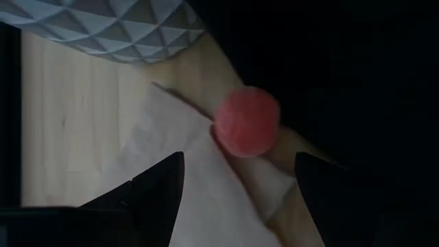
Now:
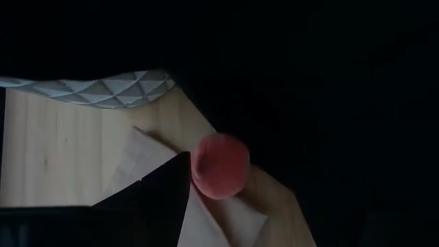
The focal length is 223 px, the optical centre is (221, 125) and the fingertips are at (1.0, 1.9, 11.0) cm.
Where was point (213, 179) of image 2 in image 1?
[240, 135]
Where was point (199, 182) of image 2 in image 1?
[224, 138]
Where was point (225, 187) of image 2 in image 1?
[253, 144]
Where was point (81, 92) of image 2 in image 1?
[97, 35]
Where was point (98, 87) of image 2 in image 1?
[116, 30]
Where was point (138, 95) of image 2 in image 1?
[158, 45]
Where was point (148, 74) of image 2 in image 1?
[170, 18]
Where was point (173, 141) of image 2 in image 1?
[195, 99]
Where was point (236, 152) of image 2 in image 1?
[265, 108]
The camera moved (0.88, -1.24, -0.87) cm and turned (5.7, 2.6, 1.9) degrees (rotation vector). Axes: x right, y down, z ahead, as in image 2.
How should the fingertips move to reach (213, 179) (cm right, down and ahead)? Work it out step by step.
Same point in image 1: (240, 135)
Lens distortion: small
With the camera's turn undone = (240, 135) rotated by (-5.7, -2.6, -1.9) degrees = (231, 157)
Disparity in y = 157 − 179 = -22 px
Pixels from centre = 157 − 125 = 32 px
Depth = (focal length × move down − pixels from centre × move ahead) ÷ disparity = (223 × (-1.24) − 32 × (-0.87)) ÷ (-22) = (-276.52 − (-27.84)) ÷ (-22) = -248.68 ÷ (-22) = 11.3 cm
Right of the camera = (x − centre x) × depth ÷ focal length = (213 − 221) × 11.3 ÷ 223 = -0.4 cm
Down from the camera = (y − centre y) × depth ÷ focal length = (179 − 125) × 11.3 ÷ 223 = 2.7 cm
From the fingertips = (right, down, depth) − fingertips = (-0.4, 2.7, 11.3) − (1.0, 1.9, 11.0) = (-1.4, 0.8, 0.3) cm
Between the fingers? yes
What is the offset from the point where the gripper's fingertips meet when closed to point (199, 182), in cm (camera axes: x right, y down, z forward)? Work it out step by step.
Same point in image 1: (224, 138)
Lens distortion: small
With the camera's turn undone = (224, 138) rotated by (-5.7, -2.6, -1.9) degrees = (215, 161)
Disparity in y = 161 − 182 = -21 px
Pixels from centre = 161 − 125 = 36 px
Depth = (focal length × move down − pixels from centre × move ahead) ÷ disparity = (223 × (-1.24) − 36 × (-0.87)) ÷ (-21) = (-276.52 − (-31.32)) ÷ (-21) = -245.2 ÷ (-21) = 11.7 cm
Right of the camera = (x − centre x) × depth ÷ focal length = (199 − 221) × 11.7 ÷ 223 = -1.2 cm
Down from the camera = (y − centre y) × depth ÷ focal length = (182 − 125) × 11.7 ÷ 223 = 3.0 cm
From the fingertips = (right, down, depth) − fingertips = (-1.2, 3.0, 11.7) − (1.0, 1.9, 11.0) = (-2.2, 1.1, 0.7) cm
Between the fingers? maybe
